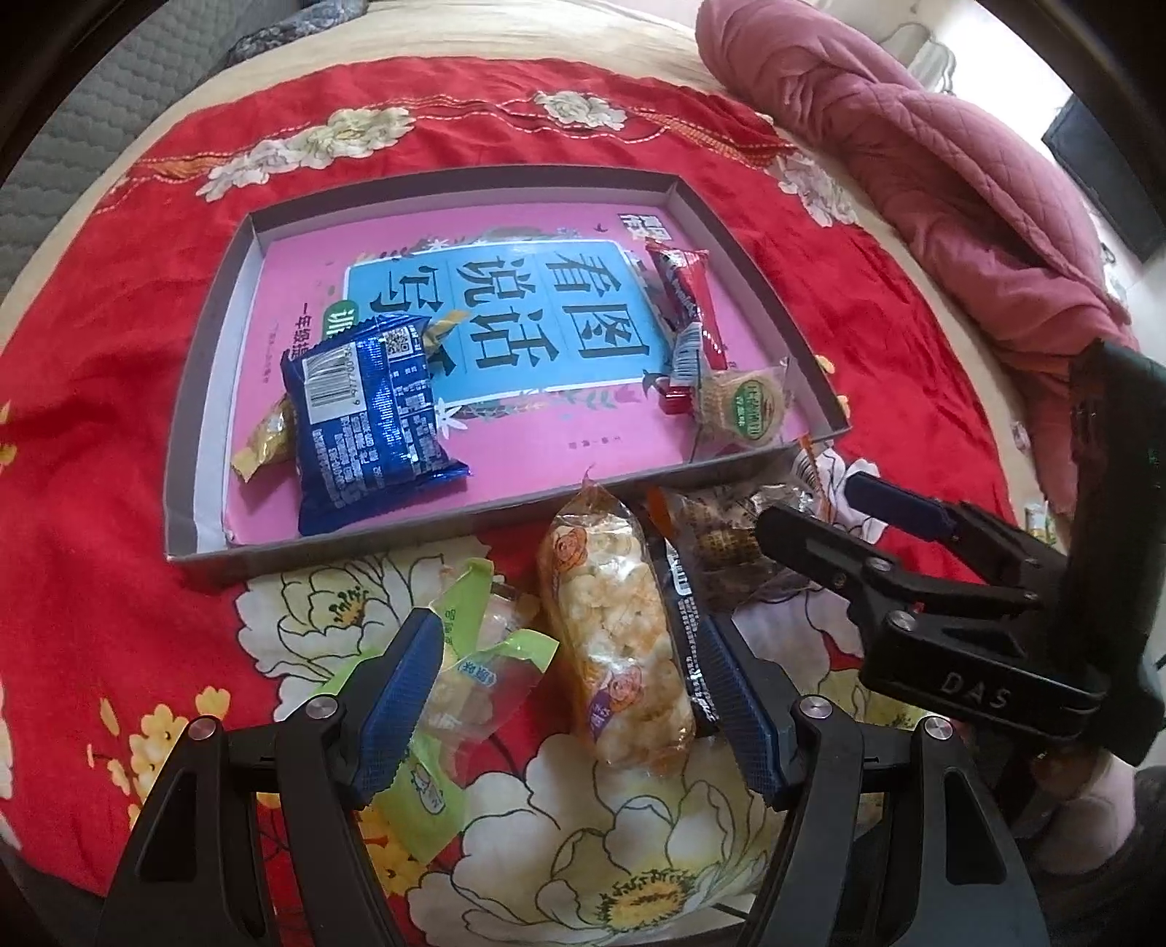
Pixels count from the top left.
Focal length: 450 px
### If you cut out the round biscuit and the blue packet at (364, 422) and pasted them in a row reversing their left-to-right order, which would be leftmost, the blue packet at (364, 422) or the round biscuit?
the round biscuit

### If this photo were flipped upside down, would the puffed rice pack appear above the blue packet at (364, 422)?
yes

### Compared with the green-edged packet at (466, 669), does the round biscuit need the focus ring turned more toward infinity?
yes

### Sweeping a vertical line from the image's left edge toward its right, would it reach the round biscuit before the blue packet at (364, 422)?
no

